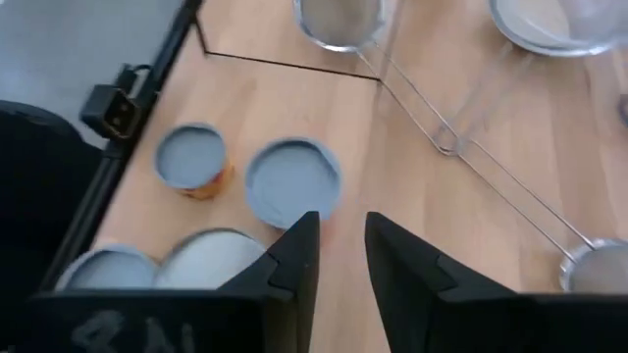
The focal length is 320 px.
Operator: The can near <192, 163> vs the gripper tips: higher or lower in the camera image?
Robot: In the camera image, the can near <192, 163> appears higher than the gripper tips.
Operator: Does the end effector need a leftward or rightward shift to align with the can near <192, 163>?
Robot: Confirmed: left.
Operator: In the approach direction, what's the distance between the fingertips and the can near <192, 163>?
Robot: About 16.8 centimeters, forward only.
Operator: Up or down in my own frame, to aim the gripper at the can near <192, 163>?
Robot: Go down.
